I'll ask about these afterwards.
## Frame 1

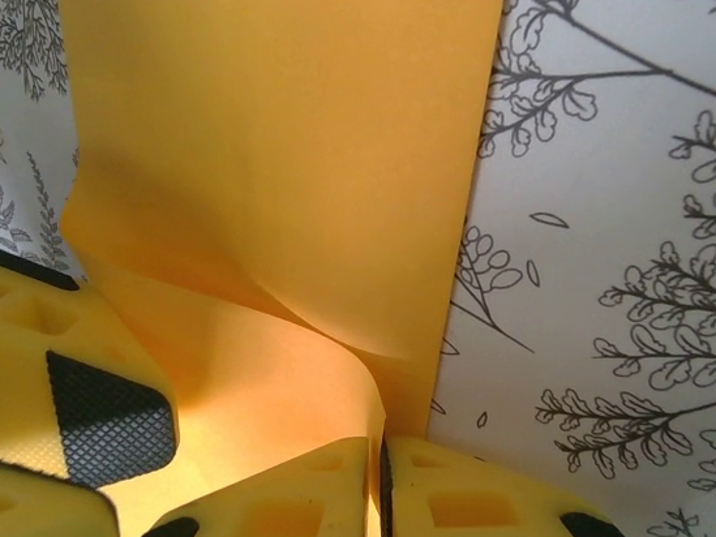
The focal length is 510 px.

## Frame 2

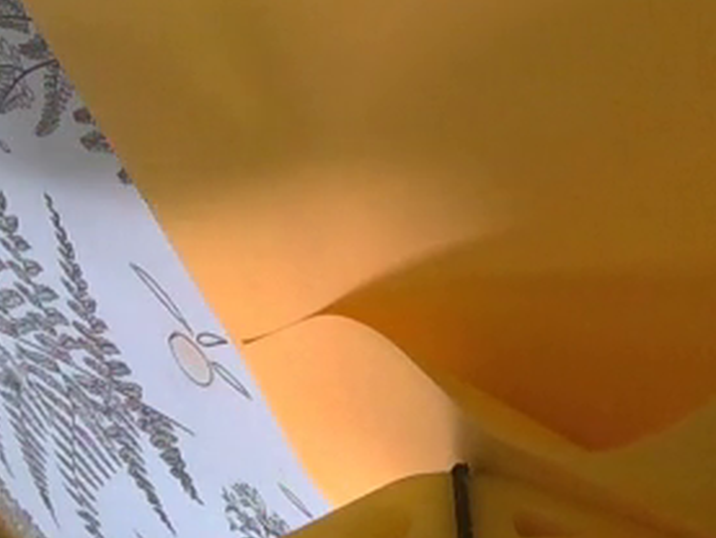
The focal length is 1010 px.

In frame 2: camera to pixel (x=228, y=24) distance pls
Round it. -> 9 centimeters.
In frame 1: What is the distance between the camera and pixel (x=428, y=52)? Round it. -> 7 centimeters.
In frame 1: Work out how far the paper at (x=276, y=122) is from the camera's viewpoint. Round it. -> 9 centimeters.
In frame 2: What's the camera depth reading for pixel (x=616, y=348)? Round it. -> 7 centimeters.
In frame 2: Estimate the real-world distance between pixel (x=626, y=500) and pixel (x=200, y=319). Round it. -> 6 centimeters.
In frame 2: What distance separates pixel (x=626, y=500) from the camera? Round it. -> 8 centimeters.
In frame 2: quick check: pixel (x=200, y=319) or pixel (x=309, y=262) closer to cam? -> Pixel (x=309, y=262).
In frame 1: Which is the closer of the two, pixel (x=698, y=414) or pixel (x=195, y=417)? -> Pixel (x=698, y=414).
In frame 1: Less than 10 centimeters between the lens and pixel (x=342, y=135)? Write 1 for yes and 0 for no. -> 1
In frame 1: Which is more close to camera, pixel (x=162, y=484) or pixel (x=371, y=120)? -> Pixel (x=371, y=120).
